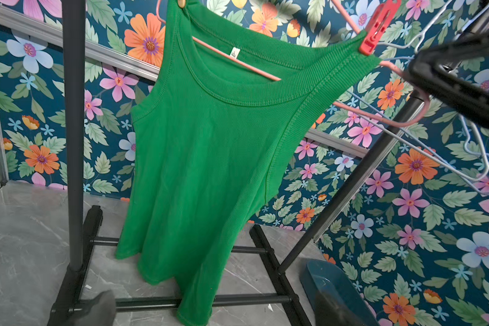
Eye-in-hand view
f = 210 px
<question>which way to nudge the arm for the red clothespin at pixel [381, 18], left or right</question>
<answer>right</answer>
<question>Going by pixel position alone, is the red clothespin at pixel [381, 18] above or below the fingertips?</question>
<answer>above</answer>
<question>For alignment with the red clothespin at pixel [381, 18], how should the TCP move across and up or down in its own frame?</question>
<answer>right 5.7 in and up 5.1 in</answer>
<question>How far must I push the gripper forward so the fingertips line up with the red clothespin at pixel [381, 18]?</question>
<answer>~6.3 in</answer>
